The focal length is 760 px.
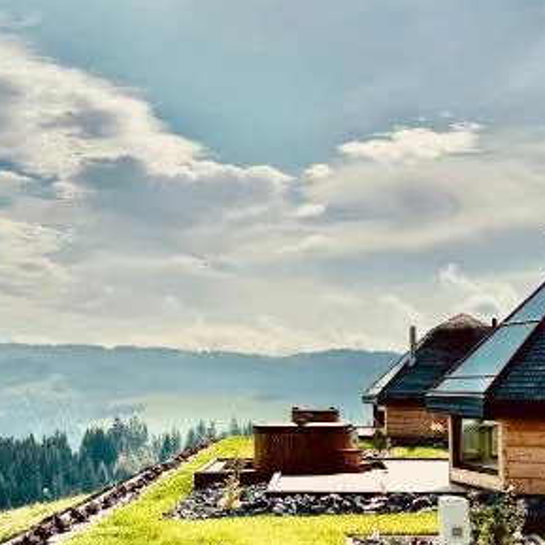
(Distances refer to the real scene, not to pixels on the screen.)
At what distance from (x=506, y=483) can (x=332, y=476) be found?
226 inches

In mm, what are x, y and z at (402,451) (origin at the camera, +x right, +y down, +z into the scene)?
(5549, 7687, 31587)

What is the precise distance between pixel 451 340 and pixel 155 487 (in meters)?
21.2

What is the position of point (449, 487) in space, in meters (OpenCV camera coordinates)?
(4.54, 5.54, 18.91)

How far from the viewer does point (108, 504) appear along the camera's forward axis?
20.8 m

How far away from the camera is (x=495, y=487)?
17.8 meters

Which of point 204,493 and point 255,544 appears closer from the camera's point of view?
point 255,544

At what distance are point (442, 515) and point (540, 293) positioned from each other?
36.2 feet

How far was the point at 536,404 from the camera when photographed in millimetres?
16248

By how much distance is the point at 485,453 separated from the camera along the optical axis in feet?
67.7

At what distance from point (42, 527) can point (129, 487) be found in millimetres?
8121

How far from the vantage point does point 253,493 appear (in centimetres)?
1934

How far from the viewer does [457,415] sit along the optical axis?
62.6ft

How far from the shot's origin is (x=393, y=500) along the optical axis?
57.3ft

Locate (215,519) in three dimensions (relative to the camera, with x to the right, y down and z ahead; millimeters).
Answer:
(-1224, 5438, 16352)

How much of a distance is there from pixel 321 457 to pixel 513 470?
6672 millimetres

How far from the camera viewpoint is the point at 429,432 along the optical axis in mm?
36980

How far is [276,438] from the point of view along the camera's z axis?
22.2m

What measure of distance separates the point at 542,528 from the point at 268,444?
31.7 feet

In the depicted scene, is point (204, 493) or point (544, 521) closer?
point (544, 521)
